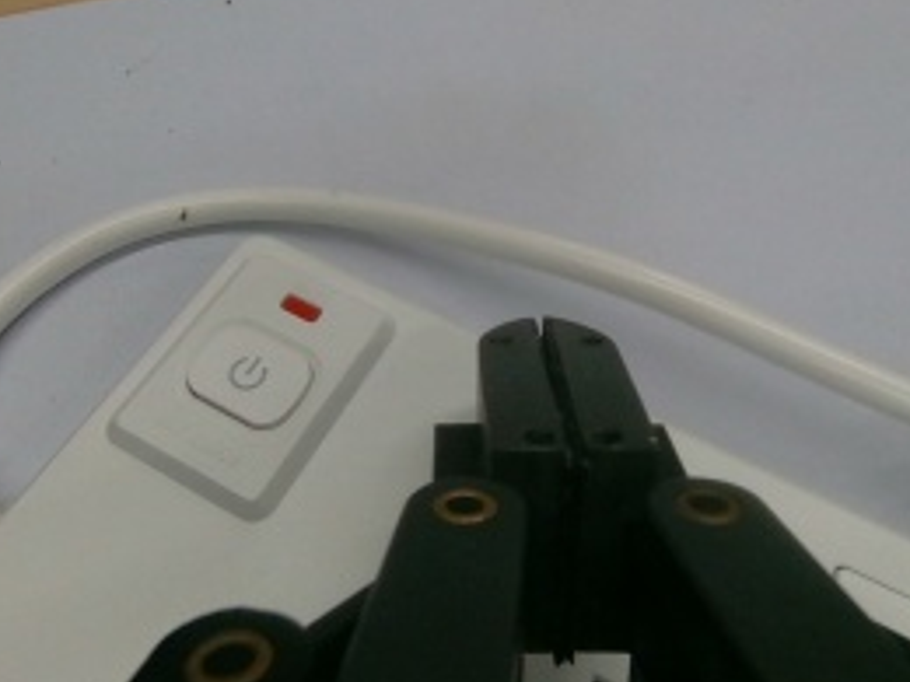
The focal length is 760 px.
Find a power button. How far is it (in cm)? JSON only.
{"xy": [246, 368], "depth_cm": 11.6}
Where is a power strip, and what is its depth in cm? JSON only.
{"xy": [218, 498], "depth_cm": 10.8}
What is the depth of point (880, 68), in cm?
19.5
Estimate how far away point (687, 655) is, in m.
0.063
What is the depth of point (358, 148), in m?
0.177
